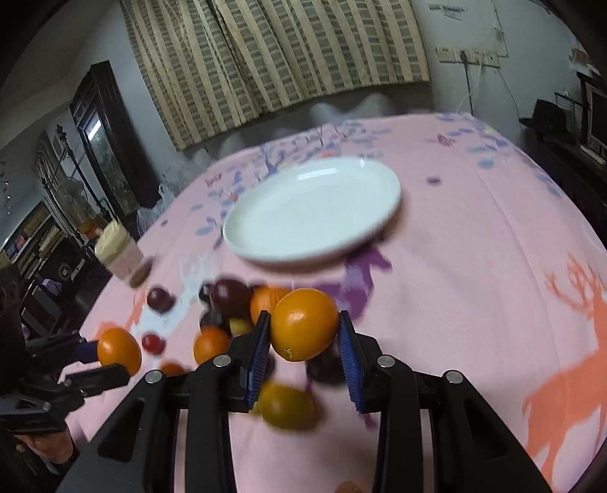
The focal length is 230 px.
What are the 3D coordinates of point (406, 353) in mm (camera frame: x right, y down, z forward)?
(79, 73, 158)

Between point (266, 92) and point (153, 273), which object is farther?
point (266, 92)

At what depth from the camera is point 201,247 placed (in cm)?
37.7

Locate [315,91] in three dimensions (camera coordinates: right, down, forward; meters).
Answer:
(0.047, -0.764, 0.875)

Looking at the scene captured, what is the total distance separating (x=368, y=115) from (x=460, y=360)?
1.102 m

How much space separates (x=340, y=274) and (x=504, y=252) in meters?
0.181

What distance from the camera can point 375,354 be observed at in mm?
85

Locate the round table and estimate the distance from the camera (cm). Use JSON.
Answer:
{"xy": [474, 247], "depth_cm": 19.6}

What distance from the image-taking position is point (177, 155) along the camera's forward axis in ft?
4.276

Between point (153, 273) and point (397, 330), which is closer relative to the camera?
point (397, 330)

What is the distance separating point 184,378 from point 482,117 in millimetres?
1301

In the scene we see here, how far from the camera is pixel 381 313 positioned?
0.191 meters

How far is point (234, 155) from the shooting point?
0.739 metres

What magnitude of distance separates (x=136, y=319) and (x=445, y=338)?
0.410 meters

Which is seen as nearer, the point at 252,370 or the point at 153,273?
the point at 252,370

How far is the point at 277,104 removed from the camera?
2.779 ft

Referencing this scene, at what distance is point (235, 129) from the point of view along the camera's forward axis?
3.633ft

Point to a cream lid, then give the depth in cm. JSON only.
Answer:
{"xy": [117, 249], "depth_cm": 31.8}

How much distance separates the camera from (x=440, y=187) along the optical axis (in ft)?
0.925
